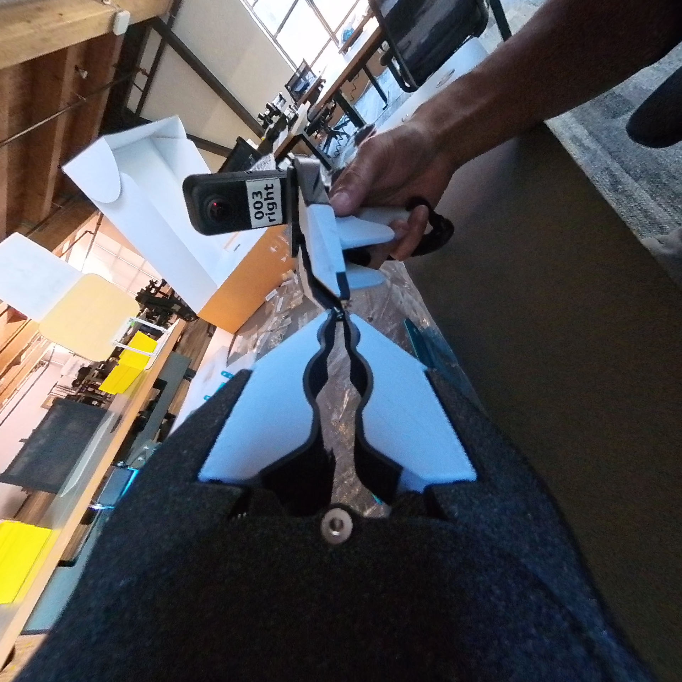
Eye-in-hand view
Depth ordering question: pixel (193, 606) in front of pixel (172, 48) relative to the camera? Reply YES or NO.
YES

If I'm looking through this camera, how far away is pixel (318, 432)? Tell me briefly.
Depth: 7.5 centimetres.

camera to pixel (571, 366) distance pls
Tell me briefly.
15.8 centimetres, roughly.

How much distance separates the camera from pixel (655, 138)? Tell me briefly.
Maybe 28.9 centimetres.

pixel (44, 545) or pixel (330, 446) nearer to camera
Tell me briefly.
Pixel (330, 446) sits closer.

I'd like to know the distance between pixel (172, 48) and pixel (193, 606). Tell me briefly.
Close to 744.3 centimetres.

